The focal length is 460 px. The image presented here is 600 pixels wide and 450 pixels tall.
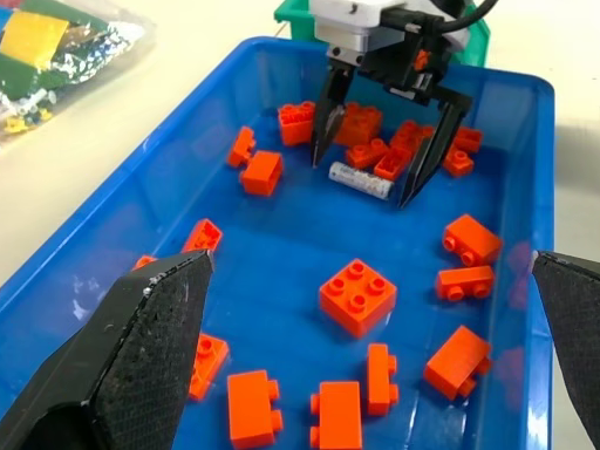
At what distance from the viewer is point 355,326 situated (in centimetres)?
23.9

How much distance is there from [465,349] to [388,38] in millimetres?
174

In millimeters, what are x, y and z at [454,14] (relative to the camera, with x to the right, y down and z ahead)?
(97, -132, 285)

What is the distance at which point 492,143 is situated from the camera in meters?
0.349

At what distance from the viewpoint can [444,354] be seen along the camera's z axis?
221 millimetres

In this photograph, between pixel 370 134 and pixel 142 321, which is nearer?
pixel 142 321

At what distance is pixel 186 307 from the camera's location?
0.088 metres

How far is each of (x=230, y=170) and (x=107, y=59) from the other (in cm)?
21.5

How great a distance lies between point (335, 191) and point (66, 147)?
0.254m

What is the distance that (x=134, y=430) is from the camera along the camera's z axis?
2.61 inches

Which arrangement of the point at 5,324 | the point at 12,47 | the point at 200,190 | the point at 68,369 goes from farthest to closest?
1. the point at 12,47
2. the point at 200,190
3. the point at 5,324
4. the point at 68,369

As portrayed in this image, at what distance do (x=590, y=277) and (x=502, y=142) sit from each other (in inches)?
11.62

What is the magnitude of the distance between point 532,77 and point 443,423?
0.249 meters

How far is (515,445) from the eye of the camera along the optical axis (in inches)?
6.26

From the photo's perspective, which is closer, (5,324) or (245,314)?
(5,324)

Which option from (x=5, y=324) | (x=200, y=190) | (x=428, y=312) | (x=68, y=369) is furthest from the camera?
(x=200, y=190)

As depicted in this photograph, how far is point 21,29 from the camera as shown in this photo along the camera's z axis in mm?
430

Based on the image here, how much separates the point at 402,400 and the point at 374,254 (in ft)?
0.309

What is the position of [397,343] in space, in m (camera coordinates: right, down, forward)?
(0.052, 0.063, 0.242)

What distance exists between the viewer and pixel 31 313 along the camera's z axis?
0.729 ft

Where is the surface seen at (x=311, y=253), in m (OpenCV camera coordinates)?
(0.007, 0.018, 0.292)

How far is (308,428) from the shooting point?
0.216 meters

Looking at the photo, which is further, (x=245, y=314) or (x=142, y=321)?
(x=245, y=314)
